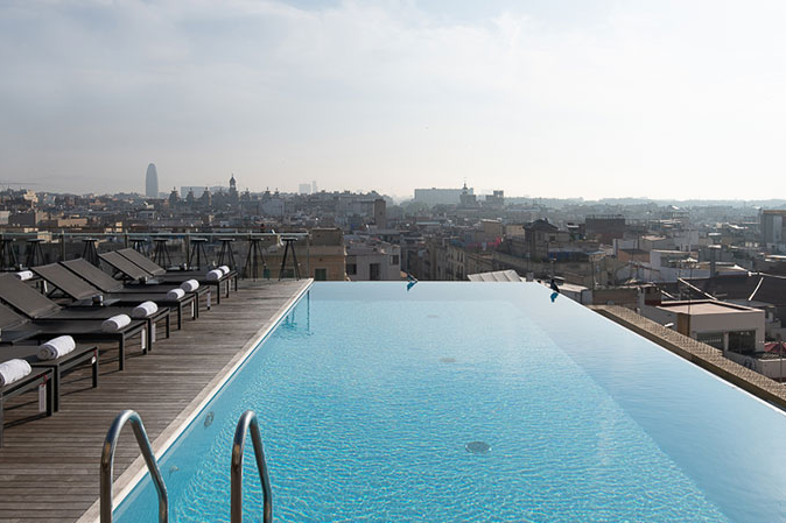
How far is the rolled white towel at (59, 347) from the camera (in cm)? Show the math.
Endpoints: (36, 355), (76, 342)
True size ≈ 26.6 cm
Apparent size = sqrt((76 - 36)^2 + (355 - 342)^2) = 42 px
Focal length ≈ 690 px
Distance from the camera = focal length * true size / apparent size = 690 * 26.6 / 42 = 437.0 cm
